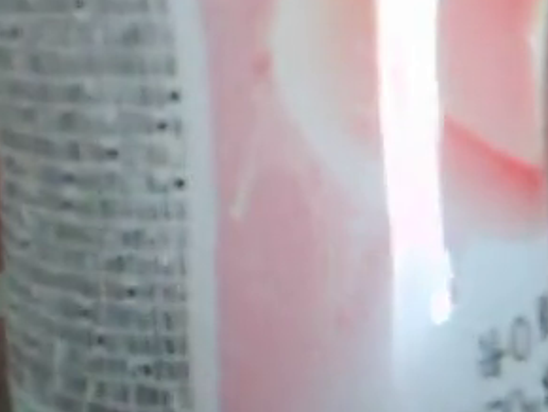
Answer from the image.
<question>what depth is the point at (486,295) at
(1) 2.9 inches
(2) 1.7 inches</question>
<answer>1</answer>
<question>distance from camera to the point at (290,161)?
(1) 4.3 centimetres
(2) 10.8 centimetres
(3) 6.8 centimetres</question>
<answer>3</answer>
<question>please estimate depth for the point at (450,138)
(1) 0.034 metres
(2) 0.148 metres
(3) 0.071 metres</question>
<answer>3</answer>
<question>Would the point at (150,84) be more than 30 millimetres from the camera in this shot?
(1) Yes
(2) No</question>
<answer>1</answer>
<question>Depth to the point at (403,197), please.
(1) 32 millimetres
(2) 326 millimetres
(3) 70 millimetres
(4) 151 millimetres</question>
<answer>3</answer>
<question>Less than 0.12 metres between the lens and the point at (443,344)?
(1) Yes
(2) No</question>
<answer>1</answer>
